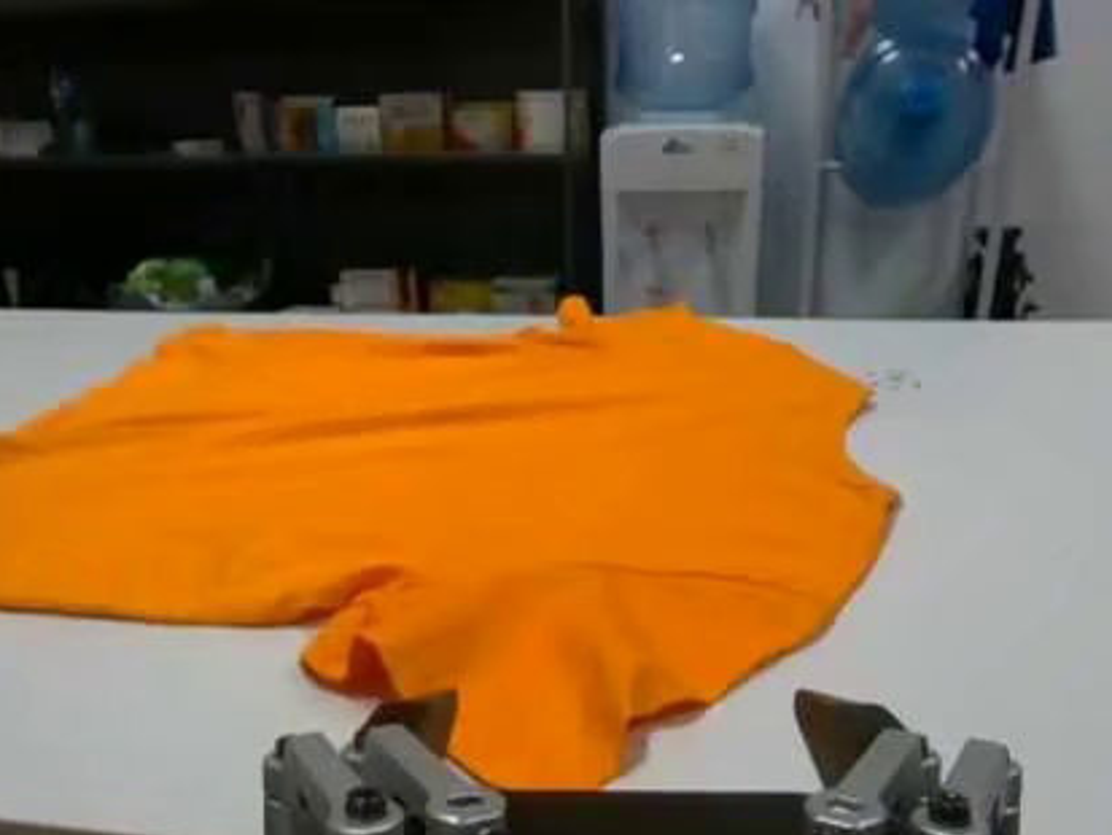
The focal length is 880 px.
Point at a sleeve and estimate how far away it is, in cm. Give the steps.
Position in the image: (550, 647)
Endpoints: (319, 677), (741, 677)
Span in the image = 741 - 319 = 422 px
True span ≈ 15.8 cm
Depth = focal length · true span / span in the image = 880 · 15.8 / 422 = 32.9 cm
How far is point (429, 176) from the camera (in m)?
2.047
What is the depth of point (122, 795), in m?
0.283
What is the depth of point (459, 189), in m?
2.047
